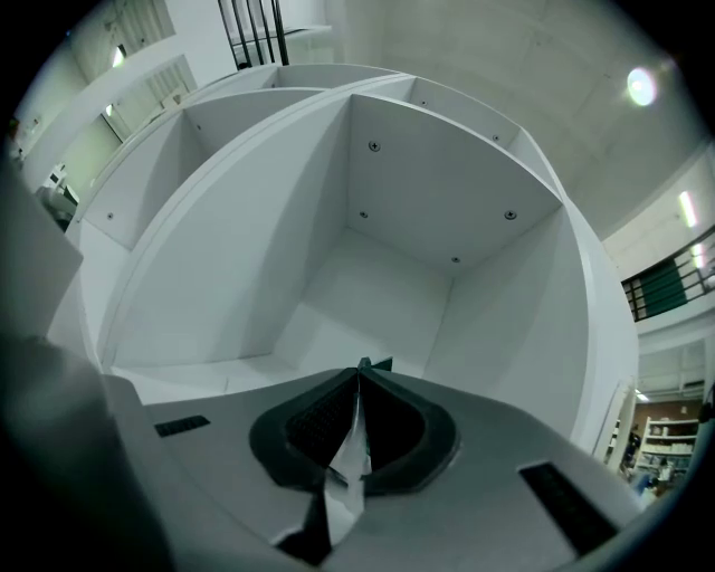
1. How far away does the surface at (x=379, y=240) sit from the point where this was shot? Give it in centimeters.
Measured from the camera, the surface at (x=379, y=240) is 33cm away.
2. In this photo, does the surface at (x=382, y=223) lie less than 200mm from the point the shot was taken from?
Nope.
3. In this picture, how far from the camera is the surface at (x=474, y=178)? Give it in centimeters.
The surface at (x=474, y=178) is at a depth of 15cm.
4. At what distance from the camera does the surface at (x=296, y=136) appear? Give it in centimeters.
Along the camera's viewing axis, the surface at (x=296, y=136) is 11cm out.
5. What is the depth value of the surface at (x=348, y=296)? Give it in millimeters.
The surface at (x=348, y=296) appears at a camera distance of 298mm.
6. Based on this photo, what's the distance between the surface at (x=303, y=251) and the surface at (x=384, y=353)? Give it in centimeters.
The estimated distance from the surface at (x=384, y=353) to the surface at (x=303, y=251) is 21cm.
